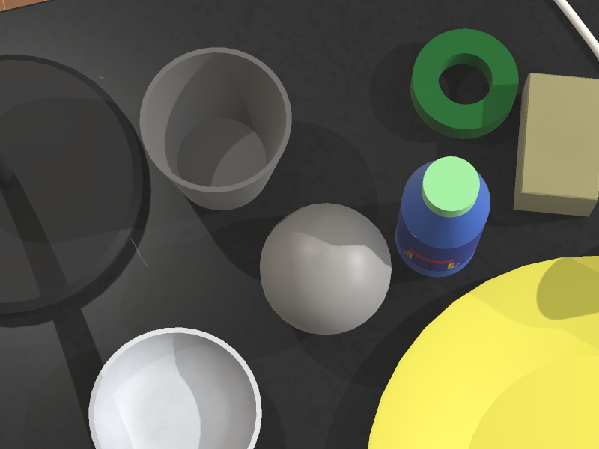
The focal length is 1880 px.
How far into the scene is the ball at (325, 269), counting from the camera (cm)?
Answer: Approximately 102.4 cm.
Give the depth of the cup at (216, 125) relative to the camera. Answer in cm.
Answer: Approximately 111.7 cm.
The bottle at (442, 216) is how far from the camera (cm)?
Answer: Approximately 100.4 cm.
